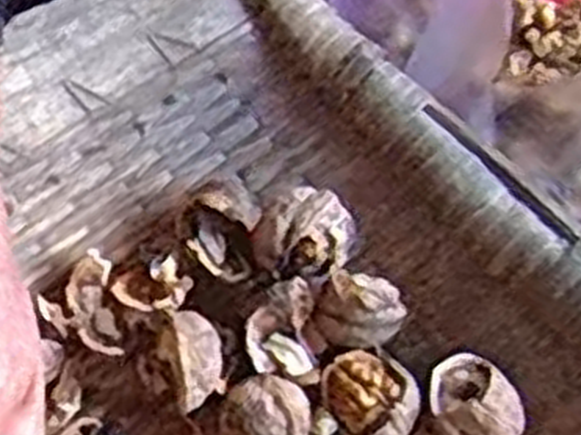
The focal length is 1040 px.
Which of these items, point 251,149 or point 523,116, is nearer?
point 251,149

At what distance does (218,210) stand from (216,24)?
7.3 cm

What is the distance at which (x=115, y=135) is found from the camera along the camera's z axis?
0.352m

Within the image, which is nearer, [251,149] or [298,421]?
[298,421]

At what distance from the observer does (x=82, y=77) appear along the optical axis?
344 mm

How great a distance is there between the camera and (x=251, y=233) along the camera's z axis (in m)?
0.344

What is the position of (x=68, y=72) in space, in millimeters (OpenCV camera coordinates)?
(-75, -49, 343)

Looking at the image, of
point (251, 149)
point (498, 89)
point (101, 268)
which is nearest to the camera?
point (101, 268)

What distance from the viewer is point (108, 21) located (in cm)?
35.6

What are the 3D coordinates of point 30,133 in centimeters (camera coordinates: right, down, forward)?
(-8.5, -2.7, 33.3)

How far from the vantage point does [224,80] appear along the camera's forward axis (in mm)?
370

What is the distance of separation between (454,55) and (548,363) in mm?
142

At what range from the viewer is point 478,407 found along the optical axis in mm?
341

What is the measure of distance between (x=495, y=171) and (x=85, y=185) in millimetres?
141

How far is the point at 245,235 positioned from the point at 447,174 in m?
0.073

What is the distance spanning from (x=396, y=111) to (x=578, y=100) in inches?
4.13

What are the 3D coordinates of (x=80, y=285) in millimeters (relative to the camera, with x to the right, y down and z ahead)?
(-68, 22, 337)

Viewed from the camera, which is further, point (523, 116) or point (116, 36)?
point (523, 116)

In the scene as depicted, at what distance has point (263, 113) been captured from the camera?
0.374 metres

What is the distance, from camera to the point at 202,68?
0.365 m

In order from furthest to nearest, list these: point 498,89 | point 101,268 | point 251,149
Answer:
point 498,89 > point 251,149 > point 101,268

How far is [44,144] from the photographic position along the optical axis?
13.27 inches

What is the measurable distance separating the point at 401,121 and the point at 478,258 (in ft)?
0.177
